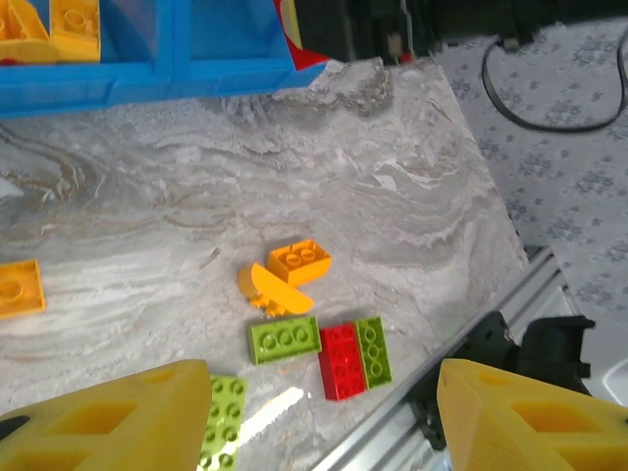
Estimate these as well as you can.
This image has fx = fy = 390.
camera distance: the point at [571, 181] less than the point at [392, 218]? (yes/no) no
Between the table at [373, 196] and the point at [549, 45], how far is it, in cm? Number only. 37.2
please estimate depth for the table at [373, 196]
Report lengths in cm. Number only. 44.4
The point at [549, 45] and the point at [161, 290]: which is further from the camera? point at [549, 45]
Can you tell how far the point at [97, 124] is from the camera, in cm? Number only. 29.7
